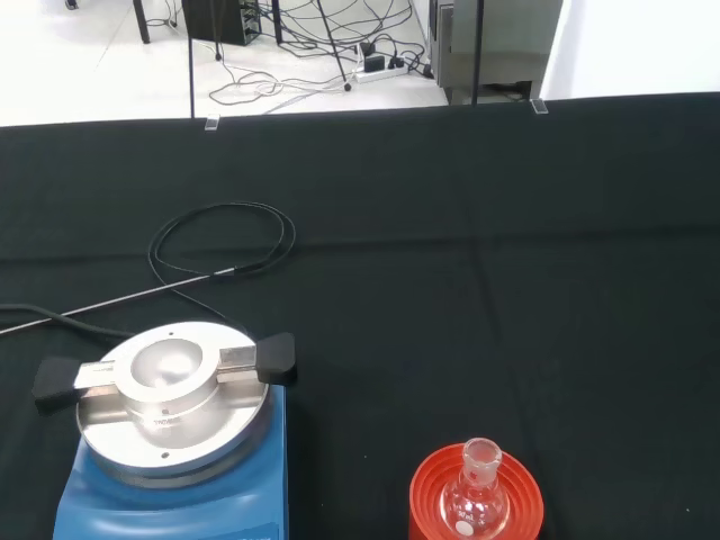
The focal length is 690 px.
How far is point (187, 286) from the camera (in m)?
0.75
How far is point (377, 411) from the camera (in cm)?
61.9
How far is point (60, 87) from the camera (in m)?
2.73
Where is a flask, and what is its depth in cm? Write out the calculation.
Pixel: (475, 502)
Opposite edges: (444, 491), (501, 487)
Apparent size = √((501 - 444)² + (491 - 487)²) = 57 px
Real size ≈ 4.1 cm
Distance = focal length · real size / apparent size = 690 · 4.1 / 57 = 49.6 cm
